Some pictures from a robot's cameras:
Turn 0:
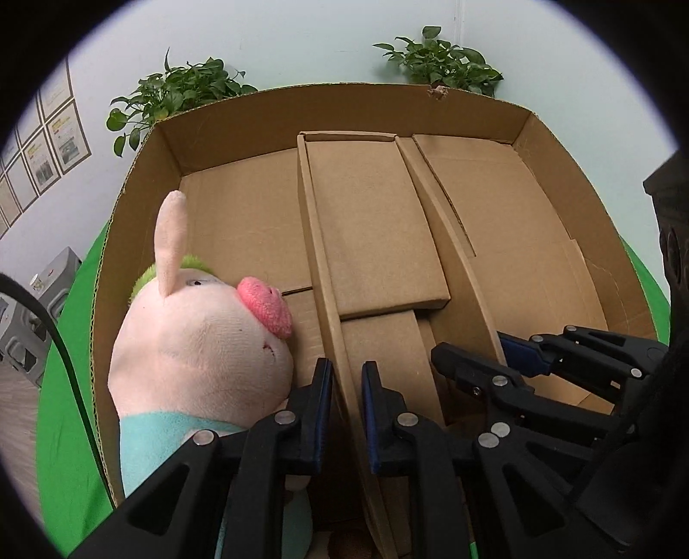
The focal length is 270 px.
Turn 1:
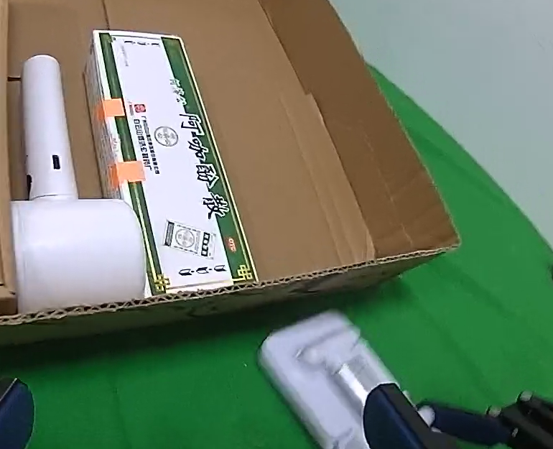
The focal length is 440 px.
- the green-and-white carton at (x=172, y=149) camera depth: 23.1 centimetres
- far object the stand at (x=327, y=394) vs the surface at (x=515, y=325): the surface at (x=515, y=325)
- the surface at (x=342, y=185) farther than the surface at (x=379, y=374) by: 10.3 centimetres
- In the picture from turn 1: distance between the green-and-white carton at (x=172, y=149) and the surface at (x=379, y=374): 16.6 centimetres
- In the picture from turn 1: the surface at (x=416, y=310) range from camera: 31.1 centimetres
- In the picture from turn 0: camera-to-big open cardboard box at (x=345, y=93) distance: 19.8 centimetres
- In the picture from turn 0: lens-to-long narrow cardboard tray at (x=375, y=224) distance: 16.1 centimetres
